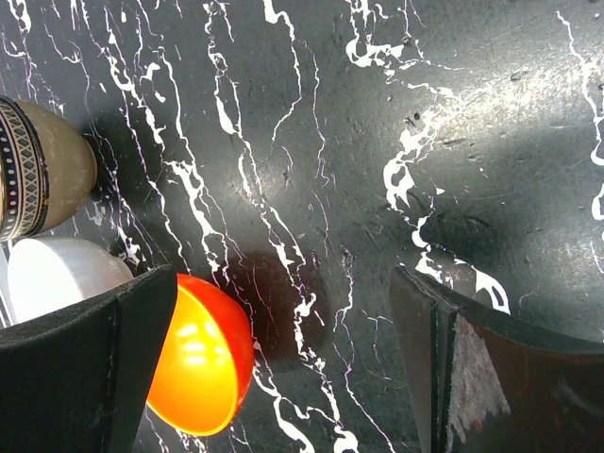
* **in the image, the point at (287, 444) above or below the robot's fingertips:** below
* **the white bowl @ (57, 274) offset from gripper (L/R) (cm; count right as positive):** -17.6
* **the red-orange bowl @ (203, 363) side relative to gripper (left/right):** left
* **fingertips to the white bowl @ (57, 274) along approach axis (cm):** 7.2
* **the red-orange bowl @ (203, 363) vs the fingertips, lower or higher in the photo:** lower
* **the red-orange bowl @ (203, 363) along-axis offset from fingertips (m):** 0.020
